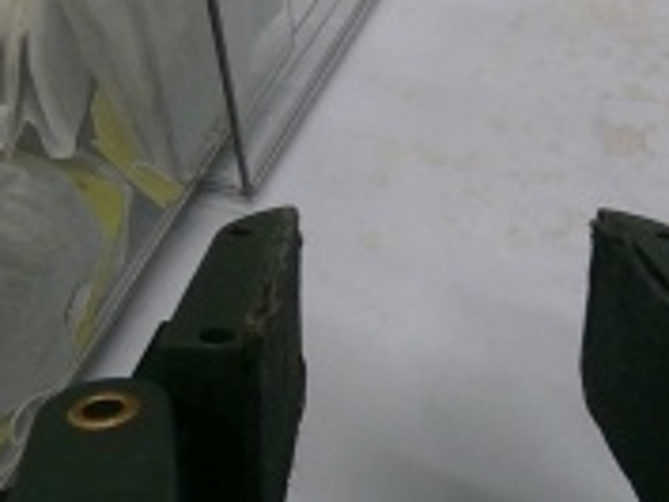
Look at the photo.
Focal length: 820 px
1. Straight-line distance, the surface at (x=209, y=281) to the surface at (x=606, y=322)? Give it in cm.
Roughly 4.7cm.
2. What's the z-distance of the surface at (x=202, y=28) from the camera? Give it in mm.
Roughly 142mm.
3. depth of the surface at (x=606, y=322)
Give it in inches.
Roughly 3.8in.
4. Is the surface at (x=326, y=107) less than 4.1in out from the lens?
No.
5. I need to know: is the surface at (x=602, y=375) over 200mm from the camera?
No.
